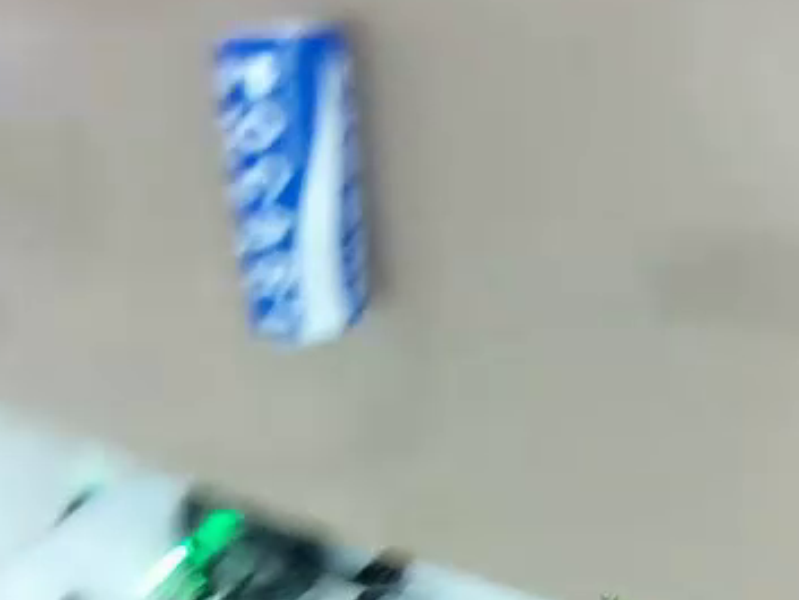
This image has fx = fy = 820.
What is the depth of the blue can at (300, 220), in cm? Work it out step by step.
Actual size: about 14.2 cm
Edge pixels: (280, 23), (313, 345)
Size in the image = sqrt((313 - 280)^2 + (345 - 23)^2) = 324 px
Distance from the camera = focal length * actual size / size in the image = 820 * 14.2 / 324 = 35.9 cm
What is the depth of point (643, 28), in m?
0.271
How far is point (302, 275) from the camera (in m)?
0.356
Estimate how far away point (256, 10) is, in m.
0.364
